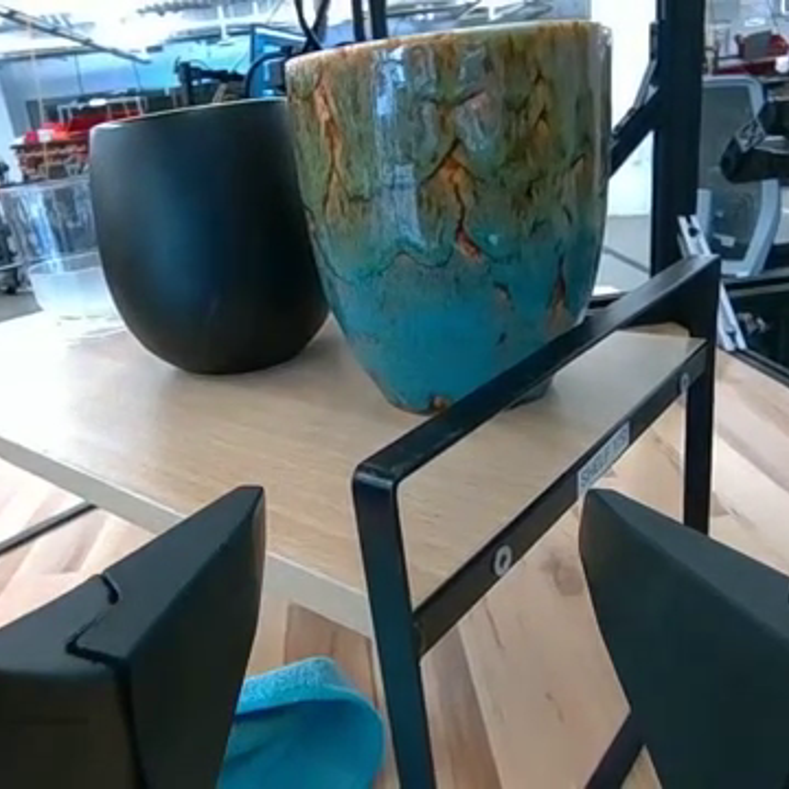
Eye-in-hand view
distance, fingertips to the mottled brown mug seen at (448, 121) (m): 0.121
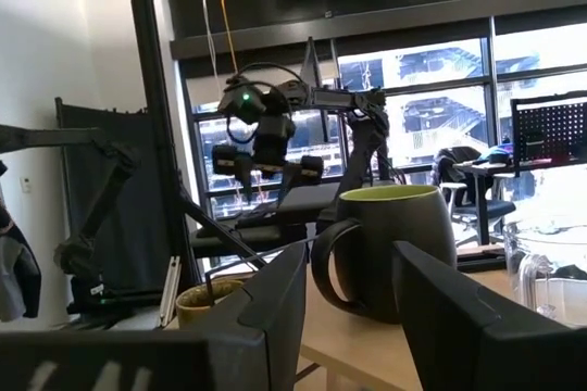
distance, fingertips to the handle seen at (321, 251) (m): 0.153
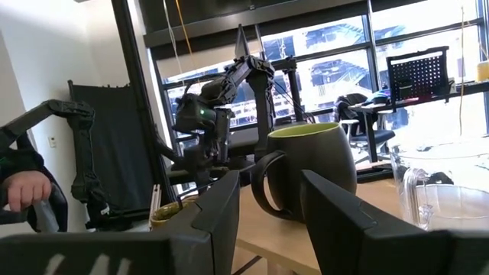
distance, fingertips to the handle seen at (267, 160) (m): 0.151
